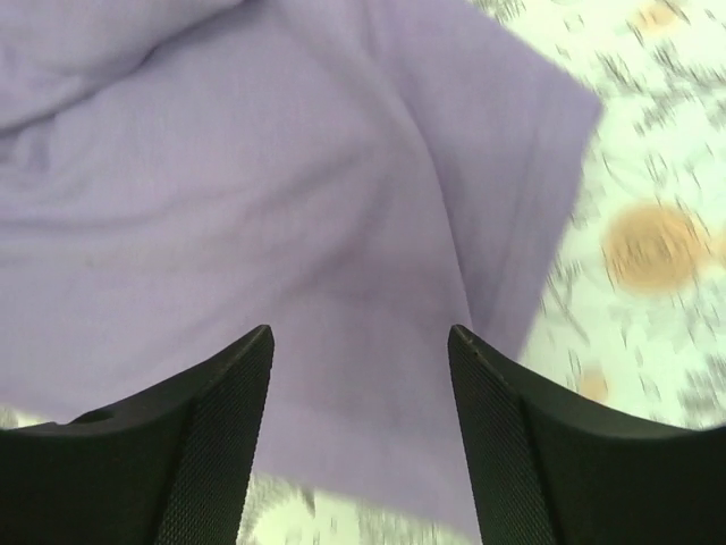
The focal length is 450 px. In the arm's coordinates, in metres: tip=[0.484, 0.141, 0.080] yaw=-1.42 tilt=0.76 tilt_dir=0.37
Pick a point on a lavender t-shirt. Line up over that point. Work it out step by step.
Lavender t-shirt: at (346, 175)
Going straight down, the gripper lands at: (390, 299)
Error right in the picture ≈ -0.020 m
Error up in the picture ≈ 0.059 m
Picture right, in the arm's axes = (cos(yaw), sin(yaw)) = (cos(-1.42), sin(-1.42)) = (0.150, -0.989)
Picture up, in the arm's axes = (-sin(yaw), cos(yaw)) = (0.989, 0.150)
Move = error right * picture right + error up * picture up = -0.020 * (0.150, -0.989) + 0.059 * (0.989, 0.150) = (0.055, 0.029) m
New position = tip + move = (0.484, 0.141) + (0.055, 0.029) = (0.539, 0.170) m
Distance to move = sqrt(0.055^2 + 0.029^2) = 0.062 m
Lined up already (within 0.02 m)? 0.062 >= 0.02, so no
